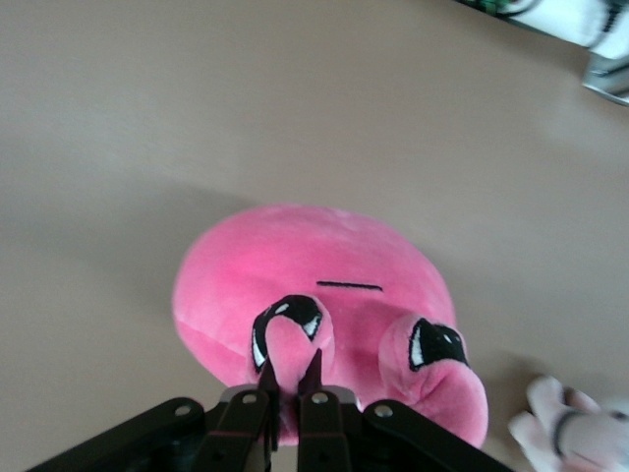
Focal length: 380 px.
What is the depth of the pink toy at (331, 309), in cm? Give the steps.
Physical size ≈ 15.8 cm
Edge pixels: (179, 272), (463, 341)
Size in the image = √((463 − 179)² + (341 − 272)²) = 292 px
Depth = focal length × physical size / size in the image = 380 × 15.8 / 292 = 20.6 cm
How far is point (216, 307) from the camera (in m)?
0.203
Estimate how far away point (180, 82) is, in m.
0.416
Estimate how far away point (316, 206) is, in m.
0.449
